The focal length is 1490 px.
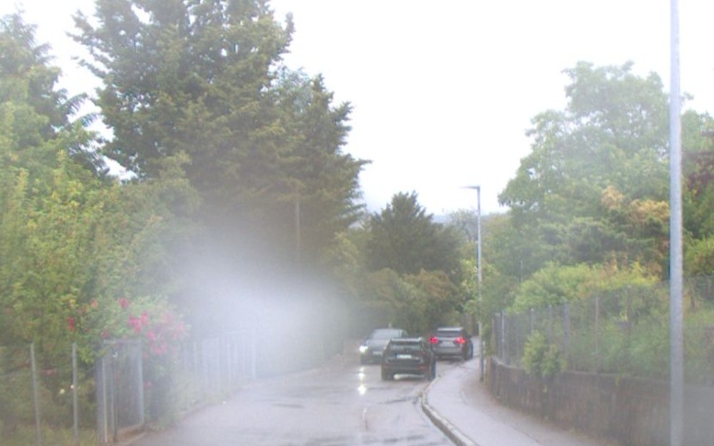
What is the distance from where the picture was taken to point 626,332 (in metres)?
19.0

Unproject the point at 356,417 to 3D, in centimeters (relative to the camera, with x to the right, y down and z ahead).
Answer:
(-1, 350, 2789)

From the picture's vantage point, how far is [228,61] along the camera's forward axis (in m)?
63.1

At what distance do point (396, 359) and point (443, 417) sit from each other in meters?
24.3

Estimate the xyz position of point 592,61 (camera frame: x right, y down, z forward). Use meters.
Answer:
(10.72, -6.97, 67.70)

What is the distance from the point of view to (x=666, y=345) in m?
16.1

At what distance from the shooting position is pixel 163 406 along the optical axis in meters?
25.1

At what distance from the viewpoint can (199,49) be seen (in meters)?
60.3

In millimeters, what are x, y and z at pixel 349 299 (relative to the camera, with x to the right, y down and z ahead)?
(-295, 3094, 63403)

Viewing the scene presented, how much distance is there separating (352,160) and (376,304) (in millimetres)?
10878

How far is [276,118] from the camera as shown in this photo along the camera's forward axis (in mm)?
59749

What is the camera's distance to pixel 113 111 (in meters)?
59.1

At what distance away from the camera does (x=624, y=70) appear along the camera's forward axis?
66345 millimetres

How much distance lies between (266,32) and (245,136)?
6.98 metres

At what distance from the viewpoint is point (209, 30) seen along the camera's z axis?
196 feet

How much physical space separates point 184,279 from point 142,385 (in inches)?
599

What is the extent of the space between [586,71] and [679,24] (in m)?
51.8
